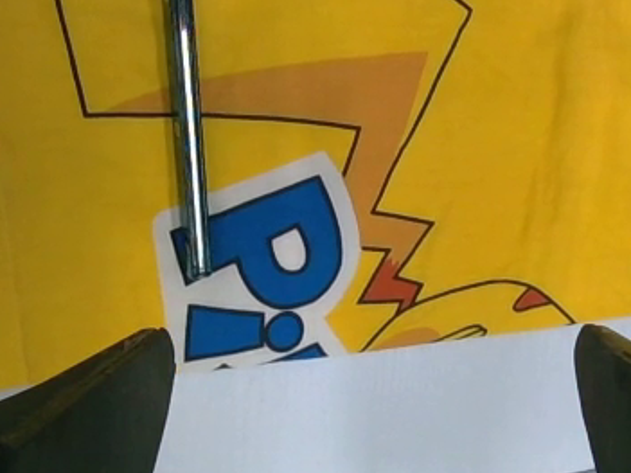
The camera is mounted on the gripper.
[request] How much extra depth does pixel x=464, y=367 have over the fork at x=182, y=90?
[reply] 7.7 cm
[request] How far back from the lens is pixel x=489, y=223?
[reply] 31.8 cm
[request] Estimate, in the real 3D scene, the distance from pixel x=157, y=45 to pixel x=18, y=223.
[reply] 8.1 cm
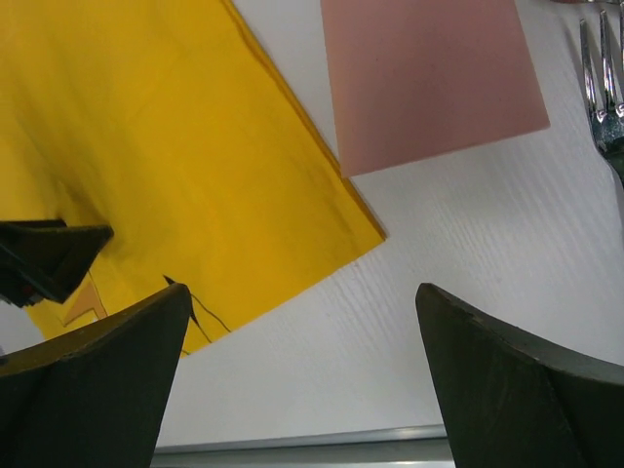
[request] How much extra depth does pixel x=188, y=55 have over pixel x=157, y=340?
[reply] 14.9 cm
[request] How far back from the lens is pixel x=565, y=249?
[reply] 19.3 cm
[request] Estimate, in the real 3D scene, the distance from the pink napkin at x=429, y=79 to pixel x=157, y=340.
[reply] 17.8 cm
